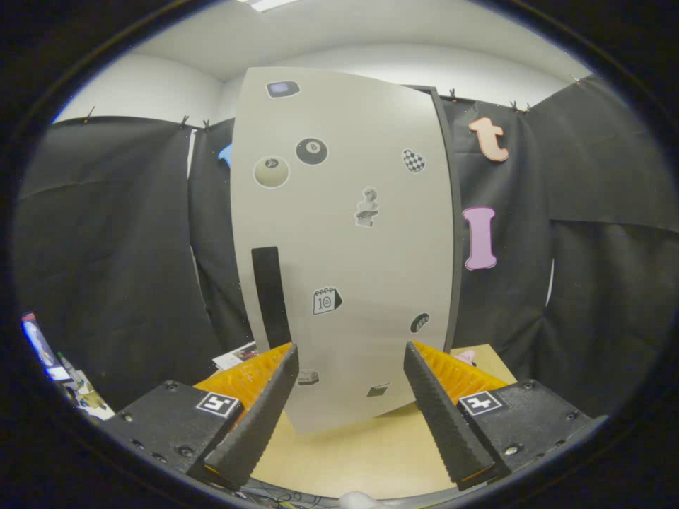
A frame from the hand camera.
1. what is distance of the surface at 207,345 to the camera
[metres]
0.930 metres
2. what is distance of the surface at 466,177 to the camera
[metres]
0.820 metres
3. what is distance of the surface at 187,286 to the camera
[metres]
0.894 metres
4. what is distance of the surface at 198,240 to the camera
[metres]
0.959 metres
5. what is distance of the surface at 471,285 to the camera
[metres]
0.873 metres
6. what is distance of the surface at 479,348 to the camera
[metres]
0.749 metres
